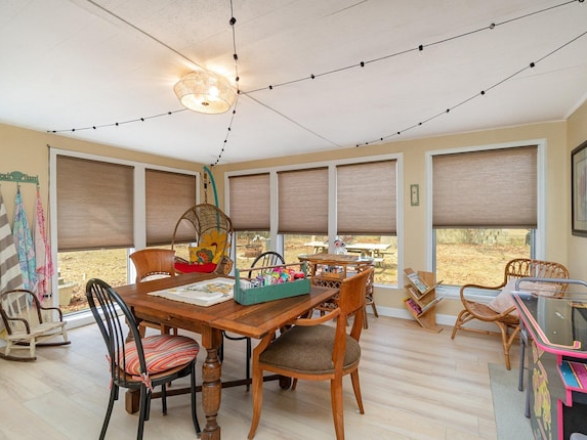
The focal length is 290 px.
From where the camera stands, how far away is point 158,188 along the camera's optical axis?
4668mm

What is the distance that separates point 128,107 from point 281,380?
2762 mm

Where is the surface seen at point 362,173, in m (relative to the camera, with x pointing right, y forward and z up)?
(1.00, 4.10, 0.67)

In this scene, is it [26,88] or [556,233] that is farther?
[556,233]

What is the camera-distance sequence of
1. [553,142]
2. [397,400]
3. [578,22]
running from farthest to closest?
[553,142] > [397,400] > [578,22]

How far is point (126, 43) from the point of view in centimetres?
175

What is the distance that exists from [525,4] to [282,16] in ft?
3.94

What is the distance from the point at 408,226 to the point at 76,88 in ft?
12.2

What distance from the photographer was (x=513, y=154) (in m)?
3.19

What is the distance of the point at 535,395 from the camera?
5.29 ft

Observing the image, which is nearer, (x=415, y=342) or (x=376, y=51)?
(x=376, y=51)

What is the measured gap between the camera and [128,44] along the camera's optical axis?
1.76m

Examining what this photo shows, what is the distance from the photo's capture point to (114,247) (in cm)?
413

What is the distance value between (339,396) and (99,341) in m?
2.99

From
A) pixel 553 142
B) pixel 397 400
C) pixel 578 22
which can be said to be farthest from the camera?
pixel 553 142

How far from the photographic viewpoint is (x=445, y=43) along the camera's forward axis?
1.67 metres

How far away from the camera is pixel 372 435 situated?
5.75 feet

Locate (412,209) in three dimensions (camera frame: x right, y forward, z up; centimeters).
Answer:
(158, 373, 14)

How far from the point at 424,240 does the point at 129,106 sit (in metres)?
3.60

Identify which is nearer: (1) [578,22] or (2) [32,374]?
(1) [578,22]

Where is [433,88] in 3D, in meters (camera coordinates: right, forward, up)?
(1.12, 2.24, 1.05)

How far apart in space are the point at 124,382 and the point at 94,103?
235cm

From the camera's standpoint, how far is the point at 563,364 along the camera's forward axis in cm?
115
